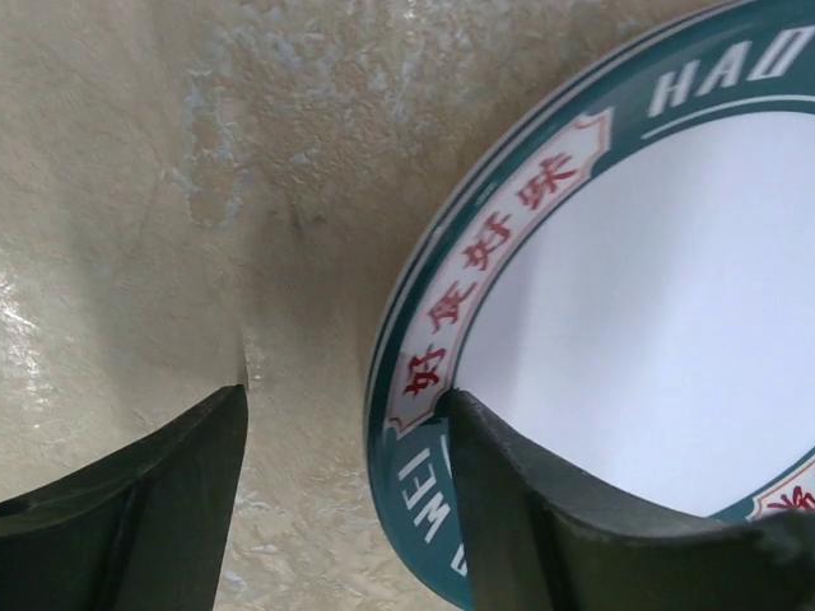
How far to go forward till I'm level with the green-patterned-rim plate near <757, 88>, in m? Round it. Number only.
0.04
Should the hand be moved left or right to match up with the green-patterned-rim plate near <757, 88>?
right
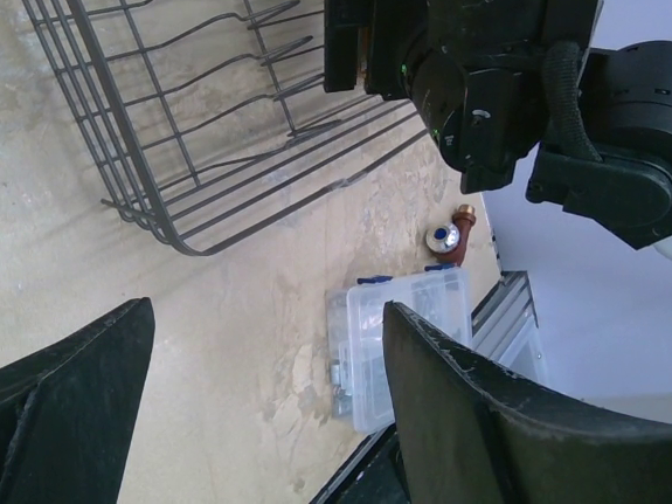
How far to go forward till I'm level with the dish rack near <214, 158>, in m? Round it. Number only.
0.23
Should the hand be moved left or right to match up with the dish rack near <214, 158>?
left
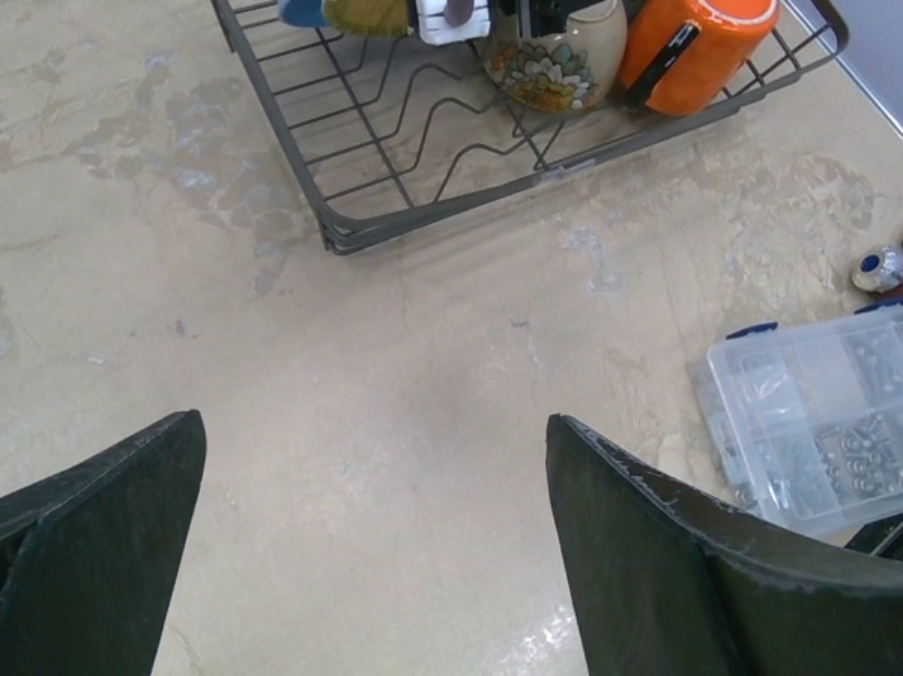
How far to go forward till I'm level with the rack near <412, 146>, in m? Round it. Number only.
0.34
Should the hand be moved left or right to match up with the rack near <412, 146>?
right
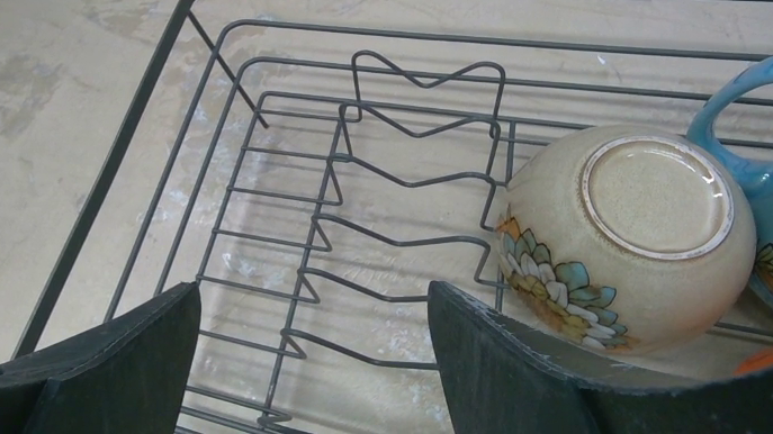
How far to go forward till I'm level with the light-blue butterfly-print mug near <757, 174>, in m? Round it. Number only.
0.08
Should the hand be moved left or right to match up with the light-blue butterfly-print mug near <757, 174>?
right
